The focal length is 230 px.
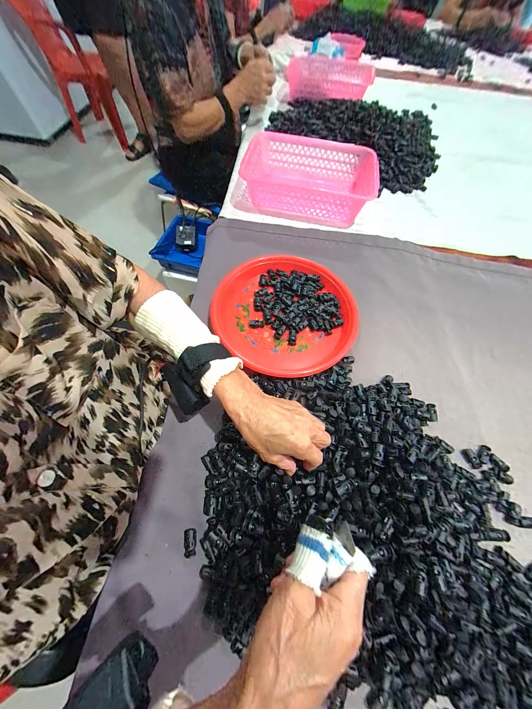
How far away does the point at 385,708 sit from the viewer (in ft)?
0.767

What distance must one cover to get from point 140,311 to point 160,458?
204mm

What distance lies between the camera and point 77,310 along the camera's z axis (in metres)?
0.224

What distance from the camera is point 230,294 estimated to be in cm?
43.9

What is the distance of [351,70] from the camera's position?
3.022ft

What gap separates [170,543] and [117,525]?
6.9 cm

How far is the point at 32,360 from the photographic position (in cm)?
17.9

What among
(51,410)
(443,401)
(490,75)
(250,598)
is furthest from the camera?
(490,75)

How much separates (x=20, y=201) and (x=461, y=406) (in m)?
0.590

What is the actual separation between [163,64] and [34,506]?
38.38 inches

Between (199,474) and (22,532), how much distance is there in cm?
17.7

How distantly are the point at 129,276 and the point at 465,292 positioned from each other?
2.068 feet

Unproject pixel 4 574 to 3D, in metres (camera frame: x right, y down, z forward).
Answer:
(-0.182, 0.153, 0.161)

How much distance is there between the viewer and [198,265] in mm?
864

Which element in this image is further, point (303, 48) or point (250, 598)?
point (303, 48)

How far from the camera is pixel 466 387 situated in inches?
15.87

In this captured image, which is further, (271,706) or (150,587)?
(150,587)

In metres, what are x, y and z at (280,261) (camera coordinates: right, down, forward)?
(0.030, -0.189, 0.470)

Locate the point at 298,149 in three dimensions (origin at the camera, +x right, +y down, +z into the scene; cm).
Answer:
(8.5, -53.7, 60.6)

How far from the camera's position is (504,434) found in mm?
368

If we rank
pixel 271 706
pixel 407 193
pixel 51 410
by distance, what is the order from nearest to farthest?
1. pixel 271 706
2. pixel 51 410
3. pixel 407 193

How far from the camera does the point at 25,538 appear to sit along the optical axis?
0.177 metres

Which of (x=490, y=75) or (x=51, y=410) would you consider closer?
(x=51, y=410)
